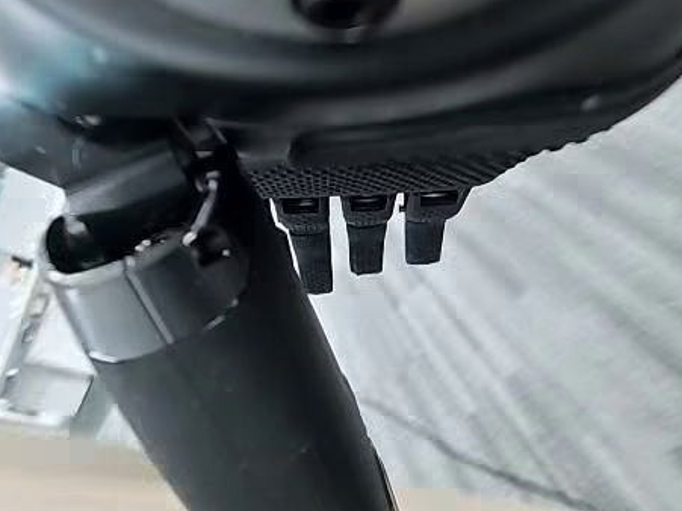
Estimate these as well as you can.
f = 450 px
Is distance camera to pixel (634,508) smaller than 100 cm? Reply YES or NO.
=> YES.
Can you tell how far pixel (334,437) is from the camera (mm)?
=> Roughly 75 mm from the viewpoint.
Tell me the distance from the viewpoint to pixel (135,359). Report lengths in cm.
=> It's roughly 5.9 cm from the lens.
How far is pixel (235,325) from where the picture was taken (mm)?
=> Depth: 62 mm.
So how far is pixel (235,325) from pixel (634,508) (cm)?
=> Approximately 71.4 cm.
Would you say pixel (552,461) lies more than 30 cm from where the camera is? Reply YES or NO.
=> YES.
